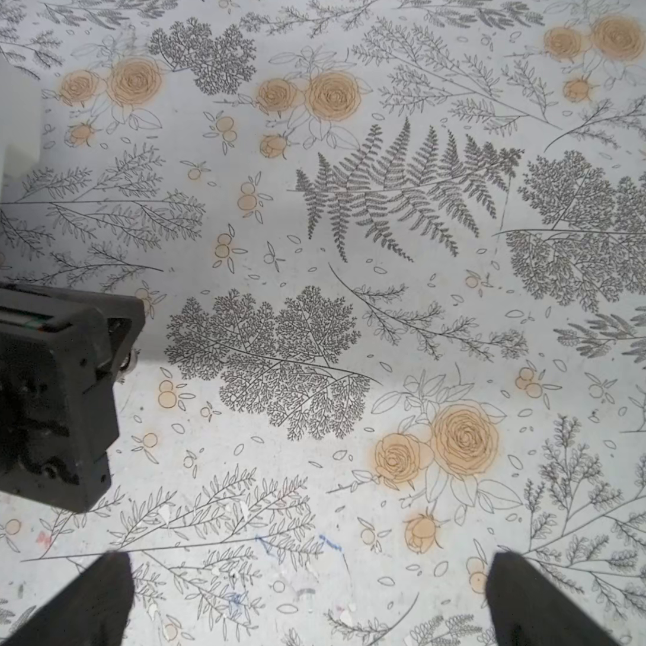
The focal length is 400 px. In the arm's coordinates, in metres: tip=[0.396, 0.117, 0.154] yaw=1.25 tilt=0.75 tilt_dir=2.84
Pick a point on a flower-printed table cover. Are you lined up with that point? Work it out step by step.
Flower-printed table cover: at (491, 237)
Where the gripper would land if it went straight down: (316, 516)
Offset right in the image: about 0.113 m
Offset up in the image: about 0.160 m
Image right, in the arm's axes = (cos(yaw), sin(yaw)) = (cos(1.25), sin(1.25)) = (0.315, 0.949)
Image up, in the arm's axes = (-sin(yaw), cos(yaw)) = (-0.949, 0.315)
Move = offset right * image right + offset up * image up = 0.113 * (0.315, 0.949) + 0.160 * (-0.949, 0.315) = (-0.116, 0.158) m
Goal = tip + move = (0.396, 0.117) + (-0.116, 0.158) = (0.280, 0.275) m
Length of the move = sqrt((-0.116)^2 + 0.158^2) = 0.196 m
Lined up (within 0.02 m)? 0.196 >= 0.02, so no
